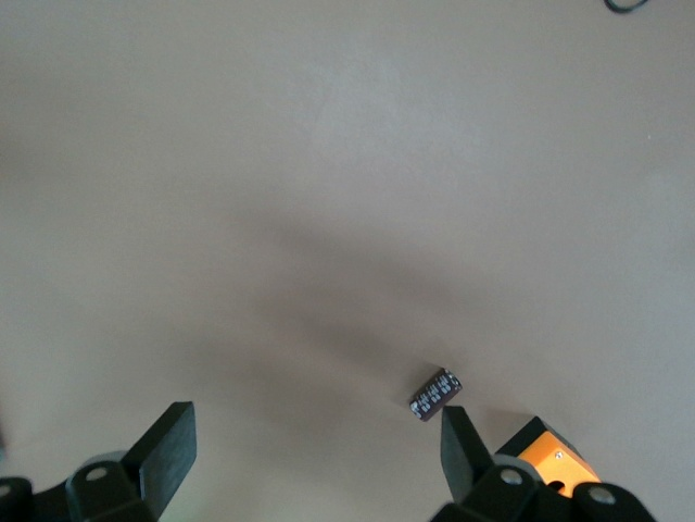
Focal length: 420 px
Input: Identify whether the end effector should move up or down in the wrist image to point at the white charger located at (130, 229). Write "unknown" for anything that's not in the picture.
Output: unknown
Input: Left or right: where is the orange box located at (548, 462) relative to the jaws? Write "unknown" for anything that's not in the picture.
Output: right
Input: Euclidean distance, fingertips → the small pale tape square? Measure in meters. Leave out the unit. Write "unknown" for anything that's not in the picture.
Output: unknown
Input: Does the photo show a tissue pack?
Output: No.
